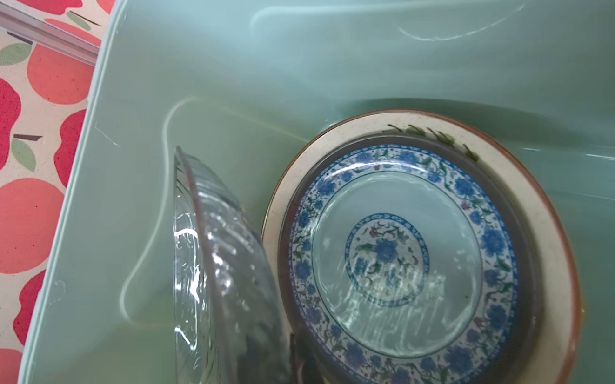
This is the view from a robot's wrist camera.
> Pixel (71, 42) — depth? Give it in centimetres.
56.7
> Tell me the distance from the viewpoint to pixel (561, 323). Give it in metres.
0.146
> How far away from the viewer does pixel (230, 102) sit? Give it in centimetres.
21.6
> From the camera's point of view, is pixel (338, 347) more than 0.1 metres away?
yes
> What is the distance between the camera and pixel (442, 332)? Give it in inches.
7.3
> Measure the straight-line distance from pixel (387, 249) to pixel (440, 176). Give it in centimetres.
5.4
